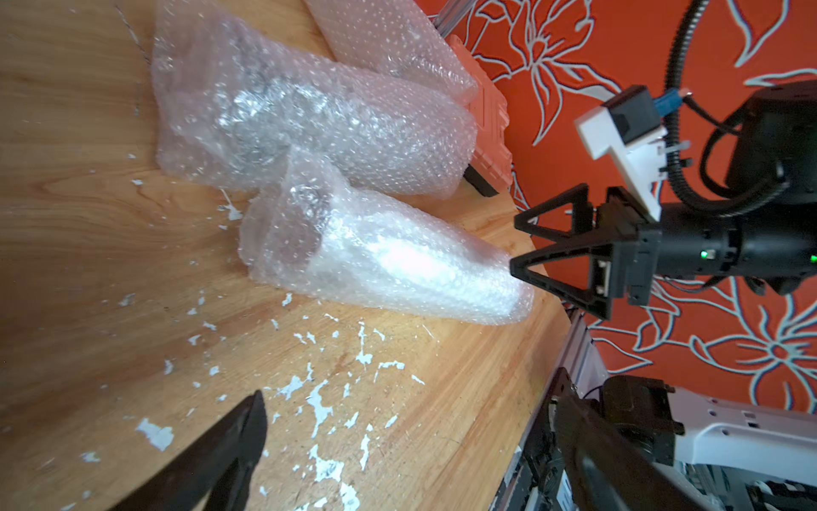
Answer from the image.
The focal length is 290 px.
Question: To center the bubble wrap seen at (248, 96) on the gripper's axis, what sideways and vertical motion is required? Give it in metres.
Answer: To center the bubble wrap seen at (248, 96) on the tool axis, the gripper moves 0.099 metres left and 0.086 metres up.

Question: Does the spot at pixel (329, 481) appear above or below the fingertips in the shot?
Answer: In the shot, the spot at pixel (329, 481) is below the fingertips.

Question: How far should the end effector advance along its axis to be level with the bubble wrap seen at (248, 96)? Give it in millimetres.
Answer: 129 millimetres or so.

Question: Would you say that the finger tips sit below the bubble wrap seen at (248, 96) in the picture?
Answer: Yes.

